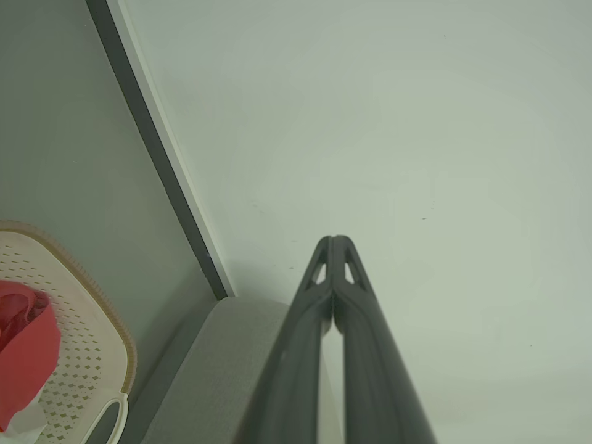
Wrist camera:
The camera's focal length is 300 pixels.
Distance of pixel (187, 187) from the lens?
0.669 m
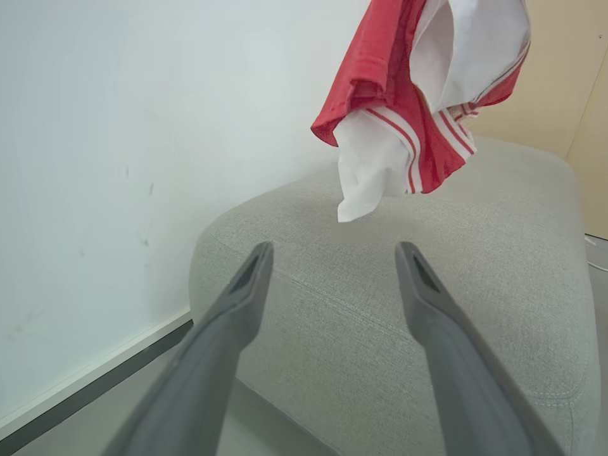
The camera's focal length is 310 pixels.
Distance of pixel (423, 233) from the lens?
0.415 m
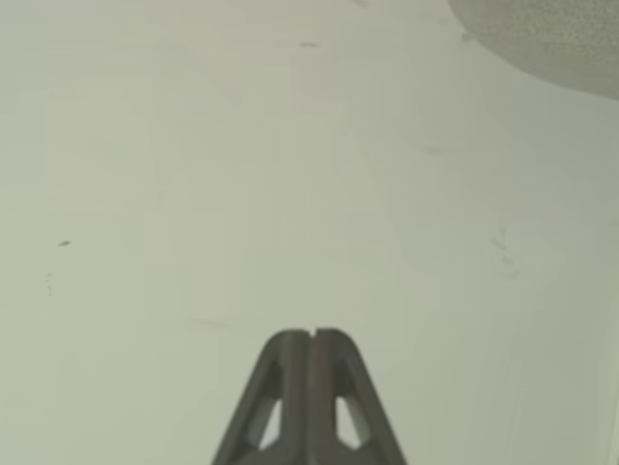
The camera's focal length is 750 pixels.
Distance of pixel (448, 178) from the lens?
0.632 m
